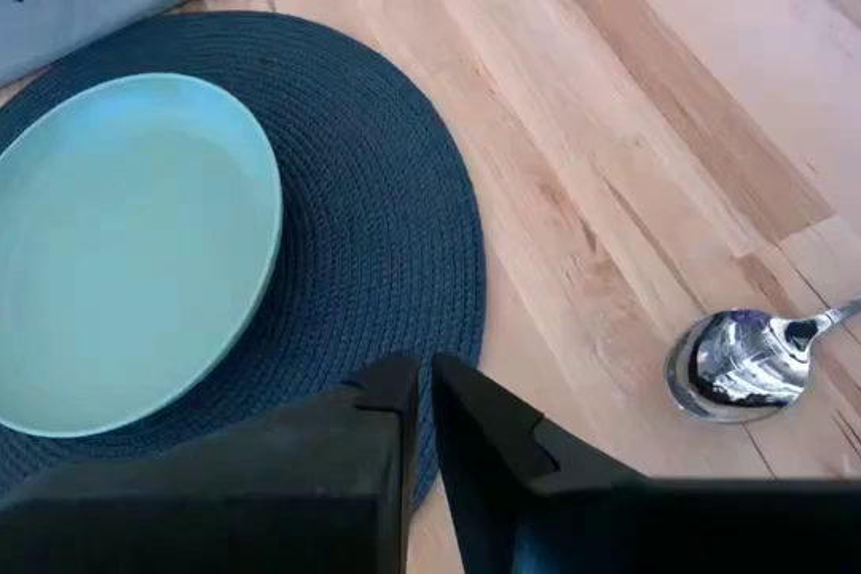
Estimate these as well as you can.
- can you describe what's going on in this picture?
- a pale green-blue dish sits on a round dark blue placemat on a light wooden table, with a shiny metal spoon off to the right. the black jaws of a gripper reach in from the bottom, and part of a greyish-blue item shows in the top left corner.
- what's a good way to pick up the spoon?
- grip it by the handle
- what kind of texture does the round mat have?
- woven, in concentric rings
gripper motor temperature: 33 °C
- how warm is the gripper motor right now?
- 33 °C
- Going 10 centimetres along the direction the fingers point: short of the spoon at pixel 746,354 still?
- no
